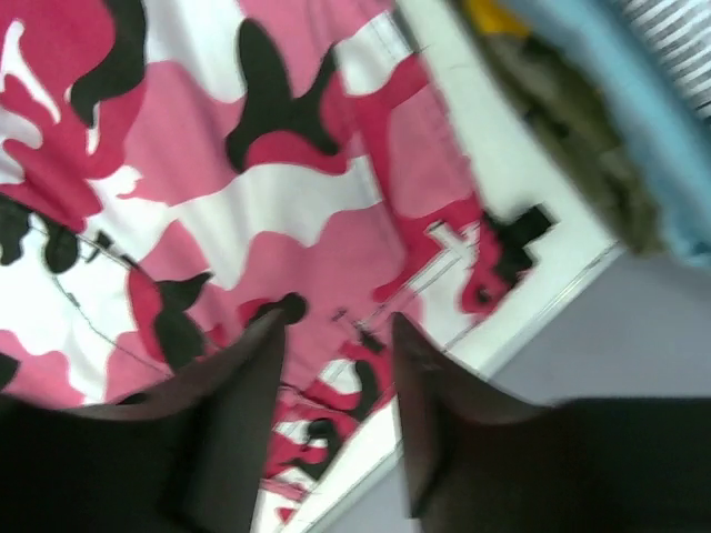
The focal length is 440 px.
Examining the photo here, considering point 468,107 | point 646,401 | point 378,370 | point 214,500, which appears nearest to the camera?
point 646,401

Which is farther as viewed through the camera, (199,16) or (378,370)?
(378,370)

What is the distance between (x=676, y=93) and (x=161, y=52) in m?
0.212

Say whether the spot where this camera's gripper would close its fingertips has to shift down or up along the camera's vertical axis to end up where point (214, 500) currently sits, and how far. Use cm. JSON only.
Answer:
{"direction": "down", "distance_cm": 2.1}

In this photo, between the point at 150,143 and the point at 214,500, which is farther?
the point at 150,143

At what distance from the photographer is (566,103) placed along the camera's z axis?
194 millimetres

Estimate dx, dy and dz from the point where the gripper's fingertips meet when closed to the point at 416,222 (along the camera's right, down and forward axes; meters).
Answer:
(0.039, -0.044, 0.086)

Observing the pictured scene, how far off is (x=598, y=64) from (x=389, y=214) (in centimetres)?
11.3

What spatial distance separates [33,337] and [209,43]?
0.181 m

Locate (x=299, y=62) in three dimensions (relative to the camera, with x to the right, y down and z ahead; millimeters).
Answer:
(-27, -99, 204)

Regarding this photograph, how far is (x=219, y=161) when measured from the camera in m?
0.219

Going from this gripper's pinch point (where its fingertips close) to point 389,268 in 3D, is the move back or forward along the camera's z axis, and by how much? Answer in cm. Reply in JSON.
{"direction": "forward", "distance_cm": 9.8}

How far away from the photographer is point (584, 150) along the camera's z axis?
22.6cm

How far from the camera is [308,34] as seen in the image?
0.199m

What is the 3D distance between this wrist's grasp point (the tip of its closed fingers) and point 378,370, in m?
0.134

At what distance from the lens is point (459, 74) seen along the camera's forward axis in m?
0.221

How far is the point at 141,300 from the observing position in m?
0.239

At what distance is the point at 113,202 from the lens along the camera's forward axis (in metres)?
0.220

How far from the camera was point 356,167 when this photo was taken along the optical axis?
0.739ft

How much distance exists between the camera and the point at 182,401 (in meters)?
0.072

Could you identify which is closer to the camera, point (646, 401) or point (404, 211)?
point (646, 401)

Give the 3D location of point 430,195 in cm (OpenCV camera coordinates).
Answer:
(3.9, -4.0, 22.8)

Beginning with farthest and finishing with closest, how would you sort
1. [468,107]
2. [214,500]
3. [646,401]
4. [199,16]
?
[468,107] > [199,16] > [214,500] > [646,401]

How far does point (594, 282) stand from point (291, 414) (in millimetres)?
209

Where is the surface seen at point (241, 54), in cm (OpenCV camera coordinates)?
(-5.4, -10.2, 20.2)

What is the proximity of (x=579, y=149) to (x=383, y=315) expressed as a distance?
0.139m

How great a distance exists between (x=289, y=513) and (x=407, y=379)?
0.911ft
